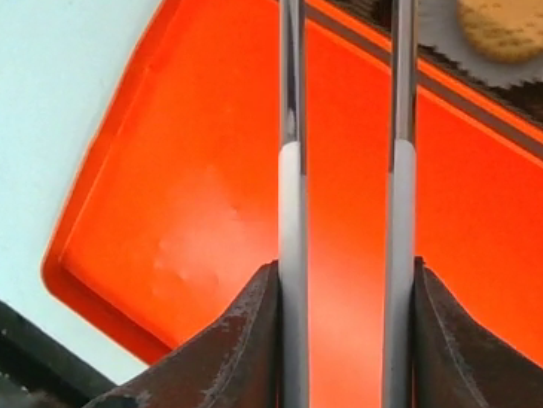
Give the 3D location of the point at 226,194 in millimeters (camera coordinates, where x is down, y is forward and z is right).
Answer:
(-5, 346, -22)

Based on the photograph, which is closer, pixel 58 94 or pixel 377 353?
pixel 377 353

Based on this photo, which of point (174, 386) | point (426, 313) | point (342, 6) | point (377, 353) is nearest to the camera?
point (174, 386)

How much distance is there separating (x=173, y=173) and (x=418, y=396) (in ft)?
0.884

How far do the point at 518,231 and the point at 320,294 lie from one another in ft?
0.348

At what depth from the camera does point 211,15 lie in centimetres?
33.4

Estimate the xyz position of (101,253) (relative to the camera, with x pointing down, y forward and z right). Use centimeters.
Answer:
(2.8, 38.0, -9.5)

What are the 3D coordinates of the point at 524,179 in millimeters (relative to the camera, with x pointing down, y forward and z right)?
(-12, 293, 121)

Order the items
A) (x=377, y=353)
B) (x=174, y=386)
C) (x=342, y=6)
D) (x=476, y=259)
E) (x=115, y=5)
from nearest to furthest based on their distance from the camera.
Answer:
(x=174, y=386) → (x=342, y=6) → (x=476, y=259) → (x=377, y=353) → (x=115, y=5)

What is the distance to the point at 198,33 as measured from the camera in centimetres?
33.9

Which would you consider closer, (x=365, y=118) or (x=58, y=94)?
(x=365, y=118)

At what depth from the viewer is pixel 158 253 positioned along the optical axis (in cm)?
36.7

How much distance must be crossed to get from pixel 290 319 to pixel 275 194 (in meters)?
0.211

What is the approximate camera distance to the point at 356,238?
32.5cm

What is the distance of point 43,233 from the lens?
392 mm

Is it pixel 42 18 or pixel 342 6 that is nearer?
pixel 342 6

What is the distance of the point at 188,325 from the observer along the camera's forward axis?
1.204 ft

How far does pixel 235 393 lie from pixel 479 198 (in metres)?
0.248

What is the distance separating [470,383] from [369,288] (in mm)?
250

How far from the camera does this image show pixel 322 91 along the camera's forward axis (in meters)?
0.320

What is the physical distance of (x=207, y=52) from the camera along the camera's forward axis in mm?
338

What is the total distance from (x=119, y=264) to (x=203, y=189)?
69 mm

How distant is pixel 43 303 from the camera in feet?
1.311
